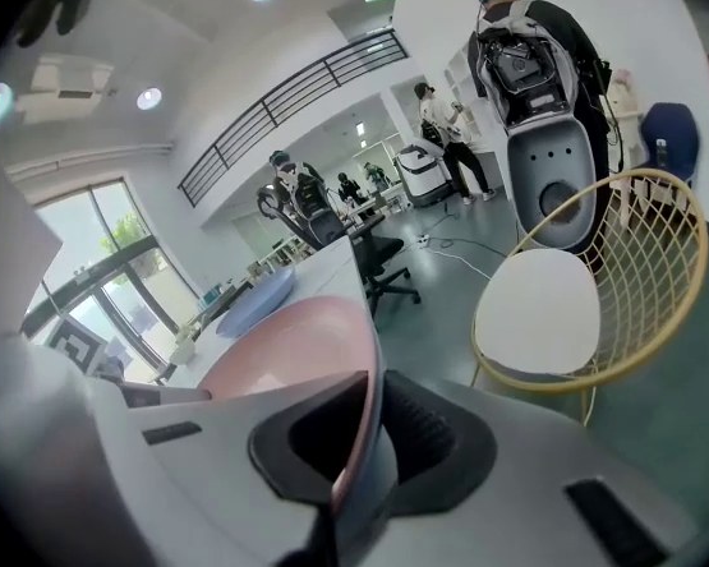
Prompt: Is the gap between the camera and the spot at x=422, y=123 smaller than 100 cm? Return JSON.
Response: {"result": false}

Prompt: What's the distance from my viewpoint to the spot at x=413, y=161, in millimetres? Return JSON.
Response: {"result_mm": 2666}

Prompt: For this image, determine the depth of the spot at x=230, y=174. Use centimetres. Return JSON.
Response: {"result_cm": 369}

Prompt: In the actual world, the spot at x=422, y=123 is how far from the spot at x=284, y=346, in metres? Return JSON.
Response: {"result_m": 2.56}

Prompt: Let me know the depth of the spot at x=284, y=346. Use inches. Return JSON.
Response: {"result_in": 7}

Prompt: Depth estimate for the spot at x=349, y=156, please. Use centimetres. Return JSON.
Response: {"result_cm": 645}

